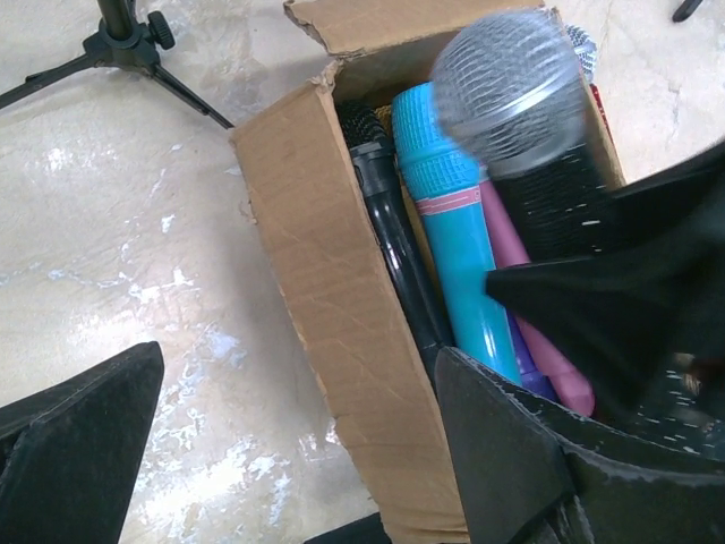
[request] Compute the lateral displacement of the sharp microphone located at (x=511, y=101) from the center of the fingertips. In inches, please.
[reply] 2.7 inches right, more or less.
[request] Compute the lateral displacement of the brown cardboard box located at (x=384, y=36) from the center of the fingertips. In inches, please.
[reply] 1.4 inches right, more or less.
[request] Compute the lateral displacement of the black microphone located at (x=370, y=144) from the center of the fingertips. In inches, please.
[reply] 1.4 inches right, more or less.
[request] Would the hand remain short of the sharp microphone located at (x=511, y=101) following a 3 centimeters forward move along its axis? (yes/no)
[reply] Yes.
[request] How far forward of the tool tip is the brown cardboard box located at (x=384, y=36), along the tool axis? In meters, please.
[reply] Approx. 0.154 meters.
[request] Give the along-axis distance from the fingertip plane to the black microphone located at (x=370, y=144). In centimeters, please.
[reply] Around 15.8 centimeters forward.
